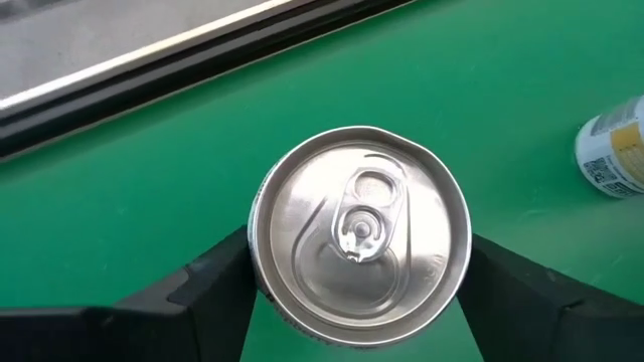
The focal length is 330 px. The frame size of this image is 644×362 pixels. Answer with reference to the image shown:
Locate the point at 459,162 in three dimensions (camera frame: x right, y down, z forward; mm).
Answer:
(82, -13, 198)

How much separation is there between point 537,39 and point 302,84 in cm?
15.7

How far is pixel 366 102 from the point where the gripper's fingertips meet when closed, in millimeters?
121

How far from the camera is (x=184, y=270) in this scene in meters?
0.073

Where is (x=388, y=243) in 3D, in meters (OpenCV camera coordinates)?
(0.017, 0.016, 0.089)

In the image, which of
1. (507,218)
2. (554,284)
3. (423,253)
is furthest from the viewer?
(507,218)

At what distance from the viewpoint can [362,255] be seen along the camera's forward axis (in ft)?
0.290

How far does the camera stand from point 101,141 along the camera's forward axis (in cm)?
20.5

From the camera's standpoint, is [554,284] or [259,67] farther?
[259,67]

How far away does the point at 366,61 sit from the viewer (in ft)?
0.694

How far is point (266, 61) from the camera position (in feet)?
0.699

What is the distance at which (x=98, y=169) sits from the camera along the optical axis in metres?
0.202

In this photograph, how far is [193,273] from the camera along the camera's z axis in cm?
7.1

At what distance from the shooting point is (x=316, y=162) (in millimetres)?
93

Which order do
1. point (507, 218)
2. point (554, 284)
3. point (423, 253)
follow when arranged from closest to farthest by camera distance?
point (554, 284) → point (423, 253) → point (507, 218)

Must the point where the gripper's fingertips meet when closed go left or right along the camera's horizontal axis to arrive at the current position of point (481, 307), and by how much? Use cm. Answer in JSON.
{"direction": "right", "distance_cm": 3.1}

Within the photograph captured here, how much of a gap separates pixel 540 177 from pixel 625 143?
42 millimetres

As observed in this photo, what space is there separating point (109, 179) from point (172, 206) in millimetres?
45

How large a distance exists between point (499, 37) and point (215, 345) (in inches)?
9.35

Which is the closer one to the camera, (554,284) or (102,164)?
(554,284)

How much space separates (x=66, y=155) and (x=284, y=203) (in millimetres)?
190

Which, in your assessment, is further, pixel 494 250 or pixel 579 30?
pixel 579 30

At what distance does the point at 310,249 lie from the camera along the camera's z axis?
0.293ft

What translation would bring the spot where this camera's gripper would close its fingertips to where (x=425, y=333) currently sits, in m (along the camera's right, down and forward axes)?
(0.046, 0.065, 0.072)

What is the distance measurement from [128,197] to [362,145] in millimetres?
169

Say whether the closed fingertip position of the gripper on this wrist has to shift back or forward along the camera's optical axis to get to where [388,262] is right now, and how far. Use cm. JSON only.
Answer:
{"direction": "back", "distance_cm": 2.1}

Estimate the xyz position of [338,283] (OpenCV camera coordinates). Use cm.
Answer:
(0.4, 2.7, 8.8)
